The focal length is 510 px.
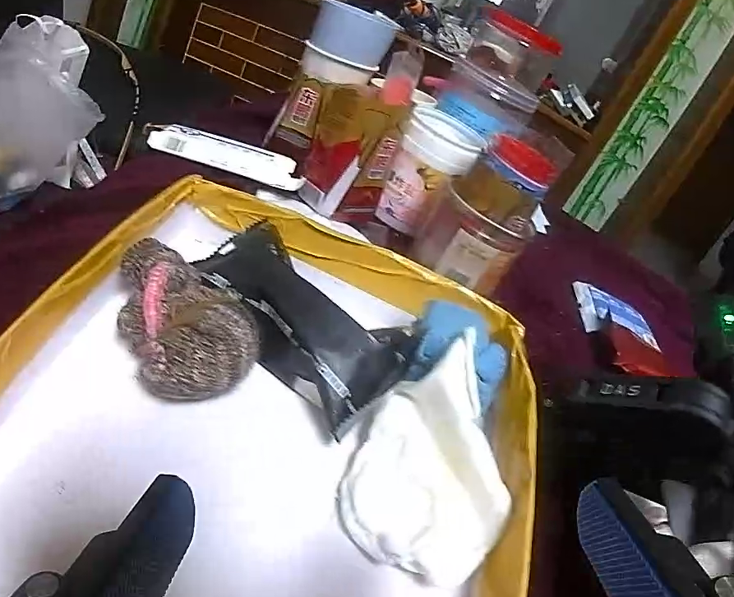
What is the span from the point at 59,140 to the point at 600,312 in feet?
2.83

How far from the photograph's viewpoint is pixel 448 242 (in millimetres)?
393

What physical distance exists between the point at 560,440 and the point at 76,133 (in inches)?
33.59

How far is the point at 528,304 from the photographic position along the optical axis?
47.7 cm

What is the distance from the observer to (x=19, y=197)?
0.72m

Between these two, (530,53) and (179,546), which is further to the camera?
(530,53)

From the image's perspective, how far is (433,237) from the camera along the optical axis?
1.327ft

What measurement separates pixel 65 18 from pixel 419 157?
1.42 m

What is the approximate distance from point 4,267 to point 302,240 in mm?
183

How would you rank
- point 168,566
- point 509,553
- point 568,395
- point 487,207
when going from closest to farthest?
point 168,566, point 509,553, point 568,395, point 487,207

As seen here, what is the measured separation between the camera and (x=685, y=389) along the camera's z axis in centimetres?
20.4

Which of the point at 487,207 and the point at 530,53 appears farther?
the point at 530,53

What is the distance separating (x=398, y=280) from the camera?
0.991 ft

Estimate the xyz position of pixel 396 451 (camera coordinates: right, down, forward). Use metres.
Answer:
(0.014, 0.071, 0.227)

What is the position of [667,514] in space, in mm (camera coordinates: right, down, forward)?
(153, 108, 207)

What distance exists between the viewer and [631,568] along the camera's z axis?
7.9 cm

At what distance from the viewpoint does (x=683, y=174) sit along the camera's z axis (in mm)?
1196

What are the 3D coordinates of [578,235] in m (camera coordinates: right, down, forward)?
(0.317, -0.099, 0.713)

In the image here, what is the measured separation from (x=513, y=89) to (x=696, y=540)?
1.451ft

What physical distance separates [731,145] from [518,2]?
13.386ft

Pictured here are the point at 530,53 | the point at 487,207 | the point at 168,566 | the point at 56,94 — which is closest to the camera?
the point at 168,566

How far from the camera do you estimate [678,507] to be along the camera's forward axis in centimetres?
20.4

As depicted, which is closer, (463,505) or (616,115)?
(463,505)
